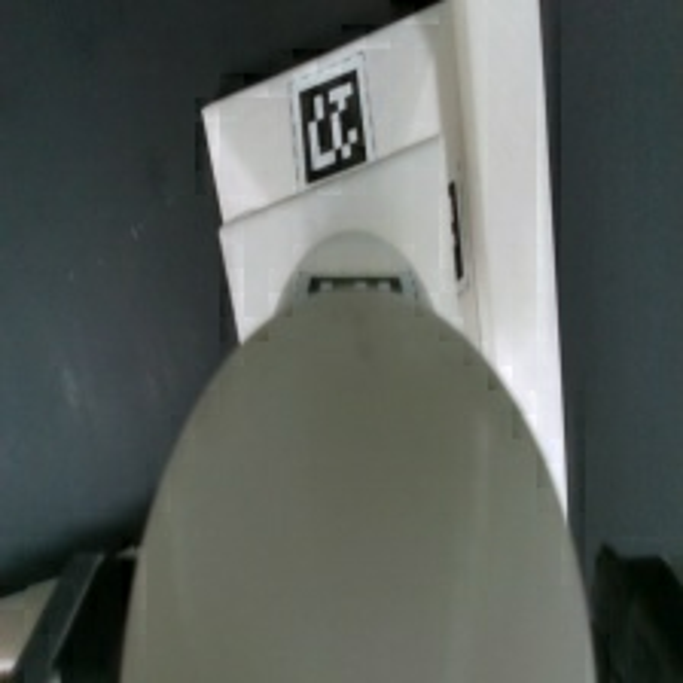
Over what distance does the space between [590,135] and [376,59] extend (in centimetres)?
8.1

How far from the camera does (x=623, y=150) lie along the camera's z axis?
17.8 cm

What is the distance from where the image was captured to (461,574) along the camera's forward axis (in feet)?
0.206

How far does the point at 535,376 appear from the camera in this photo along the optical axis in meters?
0.165

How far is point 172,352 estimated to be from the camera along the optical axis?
0.637 ft

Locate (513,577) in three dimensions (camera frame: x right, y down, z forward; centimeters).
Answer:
(2.2, 1.8, 6.3)

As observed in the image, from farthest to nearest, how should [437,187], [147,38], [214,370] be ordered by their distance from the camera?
[214,370] → [147,38] → [437,187]

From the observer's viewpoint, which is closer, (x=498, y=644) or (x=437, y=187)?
(x=498, y=644)

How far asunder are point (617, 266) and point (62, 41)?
0.211m

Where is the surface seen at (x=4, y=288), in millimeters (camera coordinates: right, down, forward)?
(-134, -11, 189)

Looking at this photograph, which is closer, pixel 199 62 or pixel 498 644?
pixel 498 644

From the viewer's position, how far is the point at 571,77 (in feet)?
0.569

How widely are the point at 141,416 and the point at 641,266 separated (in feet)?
0.661

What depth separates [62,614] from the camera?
0.082 metres

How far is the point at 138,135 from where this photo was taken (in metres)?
0.178

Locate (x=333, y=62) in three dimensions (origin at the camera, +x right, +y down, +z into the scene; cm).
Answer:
(-0.4, -5.3, 16.5)

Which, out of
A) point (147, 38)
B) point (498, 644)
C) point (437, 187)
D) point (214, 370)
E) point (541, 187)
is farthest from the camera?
point (214, 370)

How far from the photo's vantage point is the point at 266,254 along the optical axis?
0.400 feet

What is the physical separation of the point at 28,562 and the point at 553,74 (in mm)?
243

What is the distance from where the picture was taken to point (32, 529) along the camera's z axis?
0.210 m

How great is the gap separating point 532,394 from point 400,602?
0.390ft

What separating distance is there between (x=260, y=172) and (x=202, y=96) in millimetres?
31

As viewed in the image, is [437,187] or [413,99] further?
[413,99]
